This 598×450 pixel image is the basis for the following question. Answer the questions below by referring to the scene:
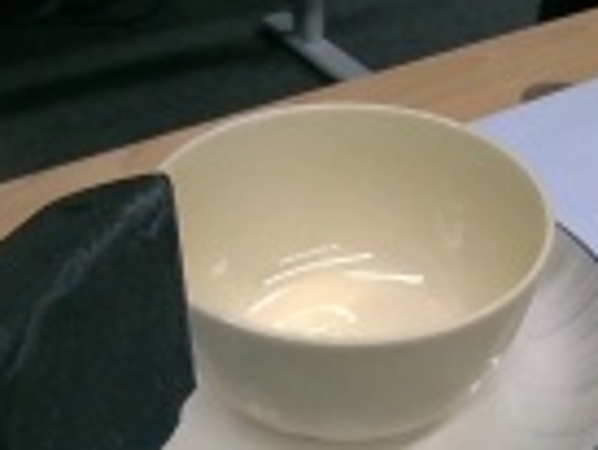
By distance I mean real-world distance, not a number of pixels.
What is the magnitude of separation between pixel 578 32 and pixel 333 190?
32.6 cm

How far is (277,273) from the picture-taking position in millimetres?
349

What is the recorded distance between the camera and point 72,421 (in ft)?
0.265

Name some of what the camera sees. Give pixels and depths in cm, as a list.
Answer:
- saucer (539, 425): 29.2 cm
- bowl (355, 268): 35.3 cm

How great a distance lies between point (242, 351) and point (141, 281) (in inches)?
6.21

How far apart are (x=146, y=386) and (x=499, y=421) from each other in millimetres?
224

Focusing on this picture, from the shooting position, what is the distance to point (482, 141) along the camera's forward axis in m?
0.308

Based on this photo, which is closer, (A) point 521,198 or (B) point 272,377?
(B) point 272,377

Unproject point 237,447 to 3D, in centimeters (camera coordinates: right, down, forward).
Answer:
(-1.8, 6.9, 29.7)

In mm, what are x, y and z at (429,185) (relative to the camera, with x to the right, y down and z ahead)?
(46, -13, 325)

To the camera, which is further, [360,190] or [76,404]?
[360,190]

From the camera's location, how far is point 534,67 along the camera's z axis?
556 millimetres

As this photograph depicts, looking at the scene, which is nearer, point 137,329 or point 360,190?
point 137,329

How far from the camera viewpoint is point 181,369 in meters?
0.103

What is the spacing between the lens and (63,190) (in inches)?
18.30

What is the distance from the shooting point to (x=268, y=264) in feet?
1.134

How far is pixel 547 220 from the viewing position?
271 mm

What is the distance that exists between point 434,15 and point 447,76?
64.82 inches
